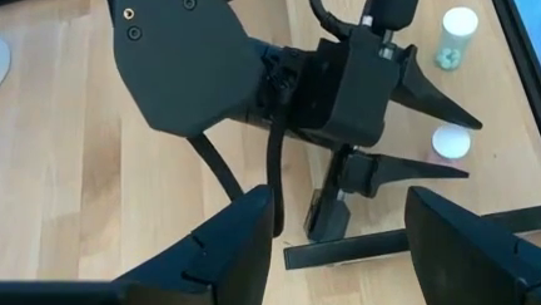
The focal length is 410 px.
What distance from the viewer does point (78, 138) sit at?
1.604 ft

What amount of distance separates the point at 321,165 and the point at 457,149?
0.120 metres

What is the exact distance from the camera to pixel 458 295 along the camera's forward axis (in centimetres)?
7.5

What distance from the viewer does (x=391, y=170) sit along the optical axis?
0.263 metres

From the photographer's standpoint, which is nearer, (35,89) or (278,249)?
(278,249)

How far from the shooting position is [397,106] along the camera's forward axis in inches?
14.12

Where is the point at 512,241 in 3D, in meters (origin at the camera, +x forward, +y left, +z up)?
(0.071, -0.044, -0.016)

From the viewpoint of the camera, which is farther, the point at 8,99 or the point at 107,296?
the point at 8,99

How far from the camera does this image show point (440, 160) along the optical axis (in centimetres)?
33.5

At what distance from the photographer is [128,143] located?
1.541 ft

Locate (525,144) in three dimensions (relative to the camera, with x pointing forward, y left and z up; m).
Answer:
(0.322, -0.214, 0.006)

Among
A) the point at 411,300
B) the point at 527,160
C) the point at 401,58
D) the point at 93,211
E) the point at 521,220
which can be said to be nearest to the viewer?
the point at 521,220

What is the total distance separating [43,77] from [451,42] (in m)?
0.483

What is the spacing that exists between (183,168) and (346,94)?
0.278 m

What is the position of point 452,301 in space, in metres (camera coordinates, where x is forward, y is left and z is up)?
(0.078, -0.036, -0.029)

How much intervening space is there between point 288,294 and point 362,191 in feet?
0.535

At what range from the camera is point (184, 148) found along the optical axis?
1.478 feet

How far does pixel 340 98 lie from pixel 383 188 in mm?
165

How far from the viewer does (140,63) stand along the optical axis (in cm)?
18.5

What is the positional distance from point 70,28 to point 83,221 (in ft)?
0.850

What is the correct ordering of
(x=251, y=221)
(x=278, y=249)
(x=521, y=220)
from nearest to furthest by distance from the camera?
(x=251, y=221) → (x=521, y=220) → (x=278, y=249)

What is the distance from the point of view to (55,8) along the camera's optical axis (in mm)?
561
